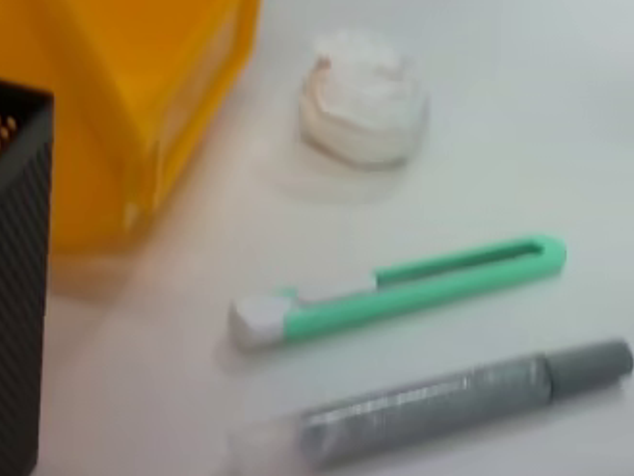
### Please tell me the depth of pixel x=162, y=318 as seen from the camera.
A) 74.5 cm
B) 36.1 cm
B)

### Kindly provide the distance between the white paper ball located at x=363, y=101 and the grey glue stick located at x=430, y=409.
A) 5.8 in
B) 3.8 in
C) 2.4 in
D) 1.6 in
A)

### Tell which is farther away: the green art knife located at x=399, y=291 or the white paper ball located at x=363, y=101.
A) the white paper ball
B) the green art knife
A)

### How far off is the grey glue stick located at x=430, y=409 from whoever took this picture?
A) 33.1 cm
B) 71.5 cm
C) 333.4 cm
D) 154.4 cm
A)

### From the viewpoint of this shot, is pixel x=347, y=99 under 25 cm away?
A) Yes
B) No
B)

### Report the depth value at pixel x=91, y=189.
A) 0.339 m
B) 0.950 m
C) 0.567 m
A)

